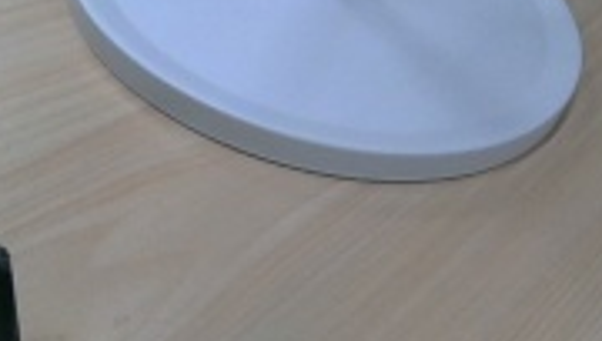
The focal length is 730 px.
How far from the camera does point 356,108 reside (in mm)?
241

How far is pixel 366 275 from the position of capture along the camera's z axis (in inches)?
8.18

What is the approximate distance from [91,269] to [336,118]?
9.1 cm

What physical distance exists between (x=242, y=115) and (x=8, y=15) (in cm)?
9.5

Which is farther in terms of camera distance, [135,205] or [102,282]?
[135,205]

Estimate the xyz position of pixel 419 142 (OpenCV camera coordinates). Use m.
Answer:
(0.038, -0.009, 0.236)

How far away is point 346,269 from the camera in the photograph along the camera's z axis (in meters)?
0.207

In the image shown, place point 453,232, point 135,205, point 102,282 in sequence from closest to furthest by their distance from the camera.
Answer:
point 102,282 → point 135,205 → point 453,232

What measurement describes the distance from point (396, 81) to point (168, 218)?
0.098 m

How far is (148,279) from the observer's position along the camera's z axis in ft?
0.623

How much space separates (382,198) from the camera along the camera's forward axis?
0.231m

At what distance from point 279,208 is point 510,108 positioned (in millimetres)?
97

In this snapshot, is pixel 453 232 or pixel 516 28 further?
pixel 516 28

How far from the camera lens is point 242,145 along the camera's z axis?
0.229 metres

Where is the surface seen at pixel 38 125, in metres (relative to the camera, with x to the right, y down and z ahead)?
(-0.079, -0.013, 0.220)

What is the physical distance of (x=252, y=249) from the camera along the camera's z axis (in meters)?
0.205

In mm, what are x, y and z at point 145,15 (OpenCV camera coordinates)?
(-53, -52, 251)

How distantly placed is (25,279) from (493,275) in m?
0.134

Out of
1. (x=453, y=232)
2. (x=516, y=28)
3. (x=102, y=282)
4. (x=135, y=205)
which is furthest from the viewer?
(x=516, y=28)

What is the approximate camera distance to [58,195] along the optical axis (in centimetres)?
20.3

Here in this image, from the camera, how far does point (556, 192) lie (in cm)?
25.3

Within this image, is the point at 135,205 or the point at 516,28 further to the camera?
the point at 516,28

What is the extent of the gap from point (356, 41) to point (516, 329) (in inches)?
4.67
